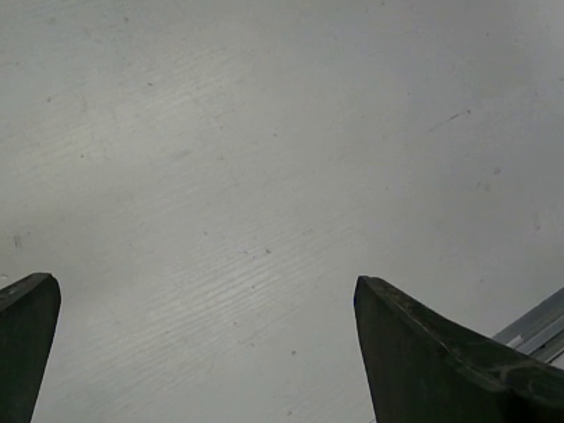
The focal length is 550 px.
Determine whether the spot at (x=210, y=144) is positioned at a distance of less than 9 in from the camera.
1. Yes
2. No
2
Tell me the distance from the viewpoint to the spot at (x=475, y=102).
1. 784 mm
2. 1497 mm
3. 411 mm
3
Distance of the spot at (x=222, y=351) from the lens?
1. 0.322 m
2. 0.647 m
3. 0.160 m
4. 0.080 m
1
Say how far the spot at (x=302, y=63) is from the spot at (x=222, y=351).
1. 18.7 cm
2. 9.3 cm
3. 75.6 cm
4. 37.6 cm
1
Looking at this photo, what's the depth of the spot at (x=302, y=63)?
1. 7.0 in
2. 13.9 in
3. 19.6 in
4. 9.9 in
2
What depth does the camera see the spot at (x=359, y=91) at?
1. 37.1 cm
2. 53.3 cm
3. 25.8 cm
1
